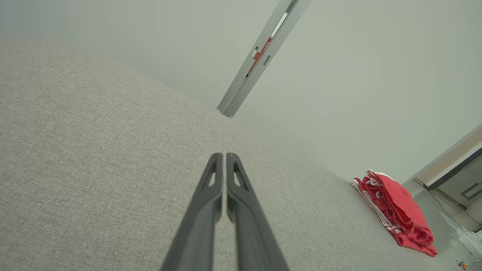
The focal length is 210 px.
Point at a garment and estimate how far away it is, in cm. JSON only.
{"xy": [397, 212], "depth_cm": 44.8}
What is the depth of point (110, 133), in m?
0.261
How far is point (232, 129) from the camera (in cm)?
44.2
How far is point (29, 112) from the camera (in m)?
0.227
